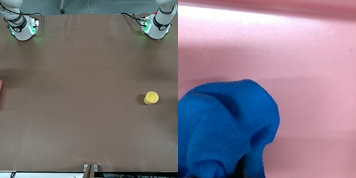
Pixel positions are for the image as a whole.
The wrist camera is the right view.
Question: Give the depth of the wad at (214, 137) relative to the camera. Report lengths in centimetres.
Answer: 14.3 cm.

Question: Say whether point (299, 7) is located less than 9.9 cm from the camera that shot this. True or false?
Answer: False.

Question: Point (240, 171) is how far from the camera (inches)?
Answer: 5.3 in.

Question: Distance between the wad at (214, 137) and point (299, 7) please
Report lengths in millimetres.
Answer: 118 mm.

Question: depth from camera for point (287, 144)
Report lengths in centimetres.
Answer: 23.7 cm.

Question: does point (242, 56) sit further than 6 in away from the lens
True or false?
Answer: True.

